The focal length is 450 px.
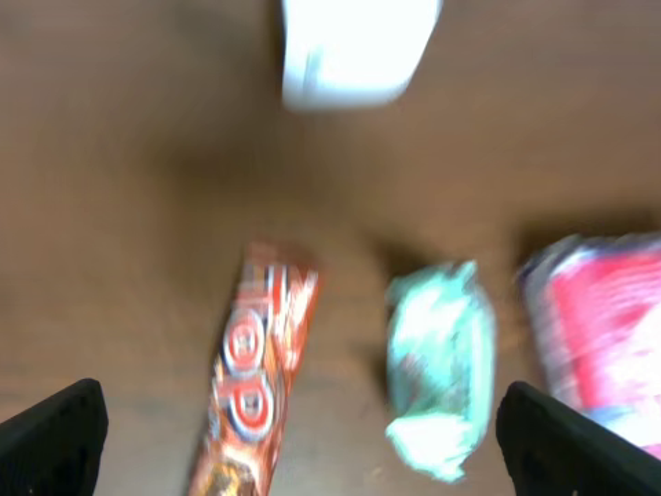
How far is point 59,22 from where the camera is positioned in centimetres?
26.7

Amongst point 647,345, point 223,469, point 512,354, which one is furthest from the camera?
point 512,354

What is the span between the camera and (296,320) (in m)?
0.247

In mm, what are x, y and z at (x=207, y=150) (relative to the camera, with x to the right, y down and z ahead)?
(-77, -60, 273)

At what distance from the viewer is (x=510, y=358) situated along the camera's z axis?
0.293 metres

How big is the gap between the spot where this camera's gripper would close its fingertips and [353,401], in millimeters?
179

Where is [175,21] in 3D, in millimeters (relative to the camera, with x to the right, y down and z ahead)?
(-102, -149, 285)

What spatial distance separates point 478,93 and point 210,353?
0.257 meters

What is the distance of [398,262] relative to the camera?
288 mm

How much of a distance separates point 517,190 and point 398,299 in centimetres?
12.2

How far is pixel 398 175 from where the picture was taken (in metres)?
0.300

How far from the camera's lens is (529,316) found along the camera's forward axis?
0.303 meters

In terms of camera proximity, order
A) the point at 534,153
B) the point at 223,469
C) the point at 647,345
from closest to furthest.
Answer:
the point at 223,469
the point at 647,345
the point at 534,153

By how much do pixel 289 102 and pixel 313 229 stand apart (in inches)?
3.40

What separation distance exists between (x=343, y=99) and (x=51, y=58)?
18.5 cm

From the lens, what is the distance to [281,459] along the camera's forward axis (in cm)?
24.8

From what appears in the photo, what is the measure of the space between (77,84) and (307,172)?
0.496 feet

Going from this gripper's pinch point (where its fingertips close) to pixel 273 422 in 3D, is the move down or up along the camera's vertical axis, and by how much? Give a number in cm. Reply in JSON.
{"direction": "down", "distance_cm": 5.8}

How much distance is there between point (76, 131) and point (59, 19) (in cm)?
7.6

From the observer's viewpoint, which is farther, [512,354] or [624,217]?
[624,217]

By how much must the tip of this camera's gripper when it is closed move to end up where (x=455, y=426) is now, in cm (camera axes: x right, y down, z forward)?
(6.9, 5.4, 13.0)

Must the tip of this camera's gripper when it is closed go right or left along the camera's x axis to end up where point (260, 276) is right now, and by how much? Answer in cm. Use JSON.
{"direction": "left", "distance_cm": 3.2}

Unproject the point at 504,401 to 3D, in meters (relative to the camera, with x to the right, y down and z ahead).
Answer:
(0.037, 0.033, 0.097)

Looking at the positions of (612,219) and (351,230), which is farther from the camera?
(612,219)

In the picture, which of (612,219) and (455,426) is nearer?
(455,426)

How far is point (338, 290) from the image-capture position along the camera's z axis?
0.903ft

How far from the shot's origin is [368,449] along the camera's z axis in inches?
10.25
